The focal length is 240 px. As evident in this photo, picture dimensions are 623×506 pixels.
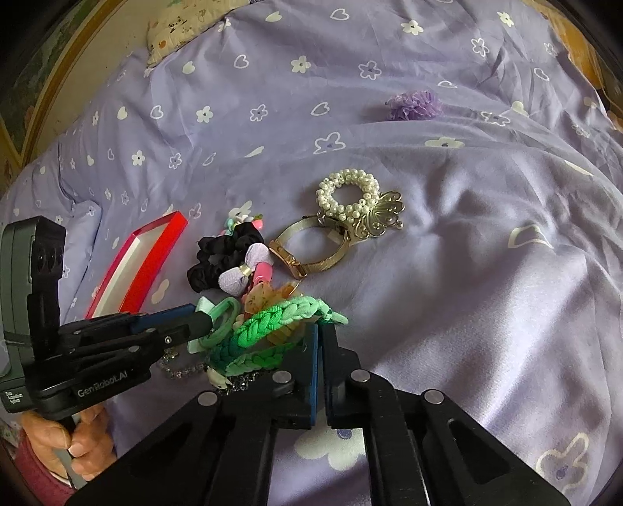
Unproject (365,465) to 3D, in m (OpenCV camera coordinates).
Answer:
(0.022, 0.088, 0.078)

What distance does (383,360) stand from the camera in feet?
0.340

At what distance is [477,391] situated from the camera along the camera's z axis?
73 mm

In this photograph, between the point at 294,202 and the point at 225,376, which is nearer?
the point at 225,376

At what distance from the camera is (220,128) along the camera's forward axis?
44.4 centimetres

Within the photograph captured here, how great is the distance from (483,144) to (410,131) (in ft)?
0.300

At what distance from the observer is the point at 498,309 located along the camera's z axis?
0.083m

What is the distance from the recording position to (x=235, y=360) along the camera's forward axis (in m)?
0.124

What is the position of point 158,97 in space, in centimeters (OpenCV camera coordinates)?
(-38.9, -41.8, 38.3)

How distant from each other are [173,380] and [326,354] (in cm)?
14.6

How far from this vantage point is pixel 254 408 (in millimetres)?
63

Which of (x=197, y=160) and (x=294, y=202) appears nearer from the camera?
(x=294, y=202)

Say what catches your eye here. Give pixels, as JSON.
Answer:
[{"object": "braided green bracelet", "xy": [280, 315]}]

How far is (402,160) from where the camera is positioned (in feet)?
0.644

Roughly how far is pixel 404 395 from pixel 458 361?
3.2cm

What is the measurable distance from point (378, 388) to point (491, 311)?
0.063m

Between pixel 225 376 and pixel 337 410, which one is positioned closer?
pixel 337 410

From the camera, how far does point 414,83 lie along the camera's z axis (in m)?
0.312
